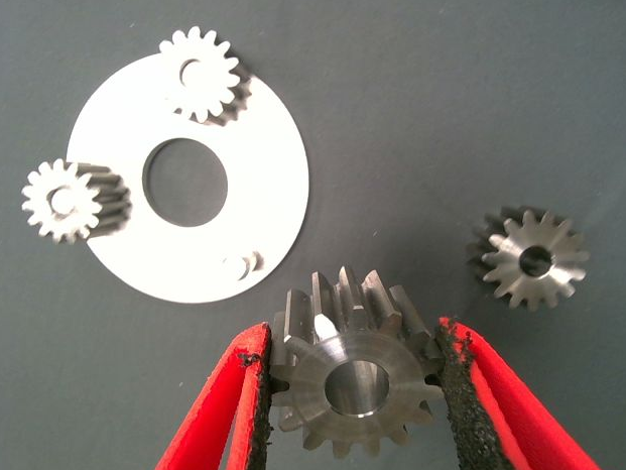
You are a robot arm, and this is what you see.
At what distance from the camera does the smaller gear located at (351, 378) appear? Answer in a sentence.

Measured from the camera, the smaller gear located at (351, 378) is 9.0 centimeters away.

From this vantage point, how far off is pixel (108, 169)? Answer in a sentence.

The camera is separated from pixel (108, 169) by 21.6 centimeters.

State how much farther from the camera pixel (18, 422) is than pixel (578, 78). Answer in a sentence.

The depth gap between pixel (578, 78) and the farther pixel (18, 422) is 4.9 centimeters.

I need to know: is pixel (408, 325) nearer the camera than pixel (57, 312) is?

yes

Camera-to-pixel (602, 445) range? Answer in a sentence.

By my estimate, pixel (602, 445) is 22.6 centimeters from the camera.

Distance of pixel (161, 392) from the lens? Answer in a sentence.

The camera is separated from pixel (161, 392) by 24.2 centimeters.

